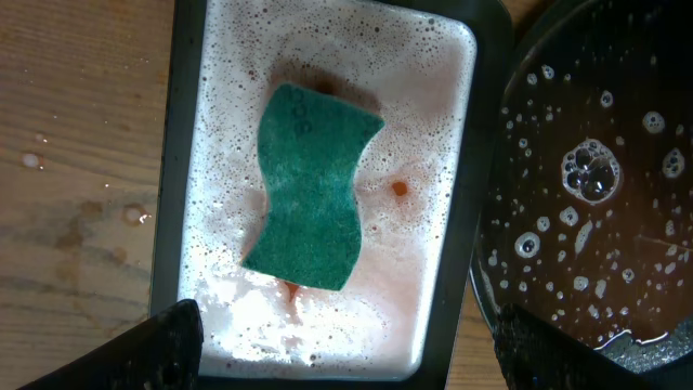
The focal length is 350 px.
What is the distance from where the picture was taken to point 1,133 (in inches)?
8.08

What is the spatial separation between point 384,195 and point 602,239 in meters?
0.185

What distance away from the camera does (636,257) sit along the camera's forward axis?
286 mm

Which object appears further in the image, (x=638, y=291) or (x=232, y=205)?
(x=638, y=291)

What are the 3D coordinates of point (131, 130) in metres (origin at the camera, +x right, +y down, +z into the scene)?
(-0.135, -0.041, 0.216)

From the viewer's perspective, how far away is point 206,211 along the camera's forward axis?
22.3 cm

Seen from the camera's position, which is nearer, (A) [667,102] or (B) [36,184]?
(B) [36,184]

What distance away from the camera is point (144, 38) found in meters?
0.210

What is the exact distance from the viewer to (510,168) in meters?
0.257

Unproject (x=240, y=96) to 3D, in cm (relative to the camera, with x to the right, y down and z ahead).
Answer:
(-6.7, -6.1, 21.6)

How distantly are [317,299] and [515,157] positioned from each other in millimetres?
175

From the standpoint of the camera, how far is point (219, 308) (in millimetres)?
233

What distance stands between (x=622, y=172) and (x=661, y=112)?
5.5 centimetres

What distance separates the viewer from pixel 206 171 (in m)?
0.219

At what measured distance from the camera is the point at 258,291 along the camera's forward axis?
236 millimetres

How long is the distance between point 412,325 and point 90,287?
219 millimetres

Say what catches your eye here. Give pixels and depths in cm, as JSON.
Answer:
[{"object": "teal sponge", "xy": [314, 185], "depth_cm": 21.3}]
